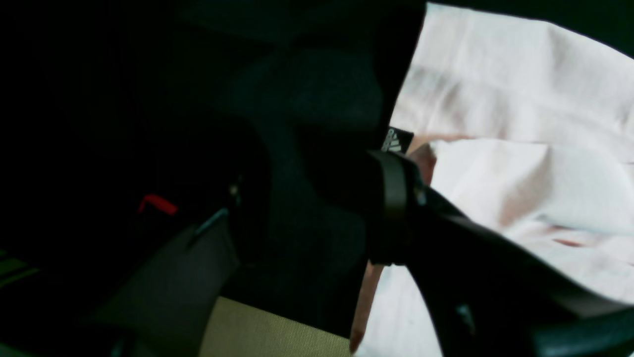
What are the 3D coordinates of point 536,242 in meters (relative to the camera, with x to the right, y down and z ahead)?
(0.129, 0.037, 0.161)

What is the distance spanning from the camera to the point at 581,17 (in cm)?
14.6

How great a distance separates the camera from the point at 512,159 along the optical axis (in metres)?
0.156

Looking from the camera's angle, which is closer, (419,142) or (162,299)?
(162,299)

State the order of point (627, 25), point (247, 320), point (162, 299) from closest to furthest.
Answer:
point (162, 299) → point (627, 25) → point (247, 320)

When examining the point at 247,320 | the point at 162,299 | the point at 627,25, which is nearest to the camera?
the point at 162,299

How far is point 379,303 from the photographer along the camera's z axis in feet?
0.562

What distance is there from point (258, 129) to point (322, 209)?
2.81 inches

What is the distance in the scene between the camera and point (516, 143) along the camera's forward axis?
15.5 centimetres

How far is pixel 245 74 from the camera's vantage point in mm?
181

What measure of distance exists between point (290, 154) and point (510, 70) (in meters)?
0.141

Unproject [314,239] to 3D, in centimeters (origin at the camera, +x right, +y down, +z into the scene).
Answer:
(-0.5, 4.1, 19.2)

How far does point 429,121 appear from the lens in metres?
0.158

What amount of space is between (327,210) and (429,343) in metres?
0.108

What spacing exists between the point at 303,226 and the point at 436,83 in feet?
0.410

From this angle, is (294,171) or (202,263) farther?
(294,171)

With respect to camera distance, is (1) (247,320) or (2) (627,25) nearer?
(2) (627,25)

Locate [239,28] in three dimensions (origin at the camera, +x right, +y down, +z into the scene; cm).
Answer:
(-5.4, -10.0, 17.6)

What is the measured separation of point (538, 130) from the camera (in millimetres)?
154

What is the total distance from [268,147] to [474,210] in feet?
0.455

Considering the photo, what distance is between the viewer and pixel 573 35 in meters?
0.143

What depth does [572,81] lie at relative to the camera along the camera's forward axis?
0.487ft

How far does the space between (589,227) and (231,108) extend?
23.0 centimetres
